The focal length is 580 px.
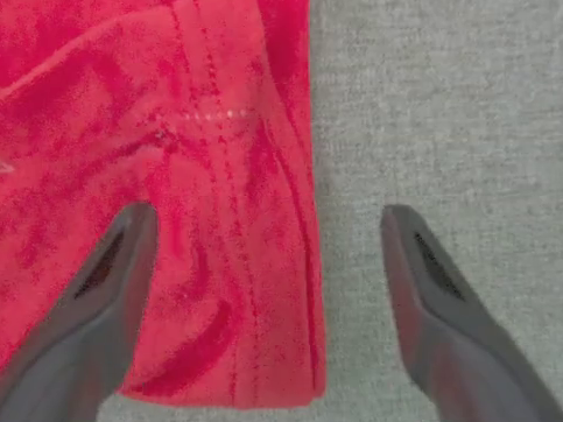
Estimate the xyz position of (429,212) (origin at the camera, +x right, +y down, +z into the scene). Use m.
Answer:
(0.034, 0.000, 0.133)

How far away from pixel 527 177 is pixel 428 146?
0.024 m

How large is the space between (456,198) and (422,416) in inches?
1.98

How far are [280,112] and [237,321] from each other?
0.158 ft

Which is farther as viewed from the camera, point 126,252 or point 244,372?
point 244,372

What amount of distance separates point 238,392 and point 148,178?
53 millimetres

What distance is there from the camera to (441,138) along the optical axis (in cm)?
13.3

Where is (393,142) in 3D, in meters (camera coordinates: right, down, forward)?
(0.026, -0.016, 0.133)

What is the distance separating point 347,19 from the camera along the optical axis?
134 mm

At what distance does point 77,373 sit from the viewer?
0.244ft

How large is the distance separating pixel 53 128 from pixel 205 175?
37mm

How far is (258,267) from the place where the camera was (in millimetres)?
130

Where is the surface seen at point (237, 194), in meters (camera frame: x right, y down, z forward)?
(-0.010, -0.004, 0.126)

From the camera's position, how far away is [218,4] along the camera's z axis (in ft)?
0.406

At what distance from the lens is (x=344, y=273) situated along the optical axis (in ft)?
0.437

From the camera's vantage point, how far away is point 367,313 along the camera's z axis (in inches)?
5.23

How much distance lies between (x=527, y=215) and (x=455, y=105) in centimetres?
3.0

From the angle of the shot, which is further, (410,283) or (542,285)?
(542,285)

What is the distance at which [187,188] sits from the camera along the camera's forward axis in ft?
0.419

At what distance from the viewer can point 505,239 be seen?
0.437ft

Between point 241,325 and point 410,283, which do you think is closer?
point 410,283
